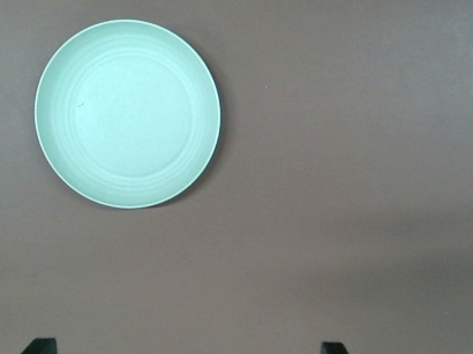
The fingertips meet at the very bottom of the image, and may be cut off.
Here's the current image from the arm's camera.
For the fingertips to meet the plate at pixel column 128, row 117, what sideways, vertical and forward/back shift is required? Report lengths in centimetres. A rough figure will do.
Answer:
About 10 centimeters left, 10 centimeters up and 41 centimeters forward.
